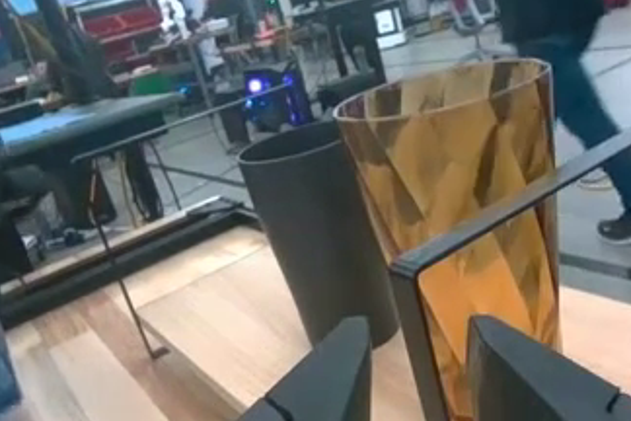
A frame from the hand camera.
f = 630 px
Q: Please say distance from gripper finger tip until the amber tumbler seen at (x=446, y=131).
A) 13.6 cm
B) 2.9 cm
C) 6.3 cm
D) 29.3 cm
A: A
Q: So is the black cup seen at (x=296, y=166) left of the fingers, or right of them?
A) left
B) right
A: A
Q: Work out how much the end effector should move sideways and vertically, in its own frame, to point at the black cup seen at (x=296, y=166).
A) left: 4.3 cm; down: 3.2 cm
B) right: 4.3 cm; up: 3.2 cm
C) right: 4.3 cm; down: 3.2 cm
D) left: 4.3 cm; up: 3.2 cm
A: A
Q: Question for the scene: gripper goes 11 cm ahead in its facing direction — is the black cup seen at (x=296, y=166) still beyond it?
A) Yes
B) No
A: A
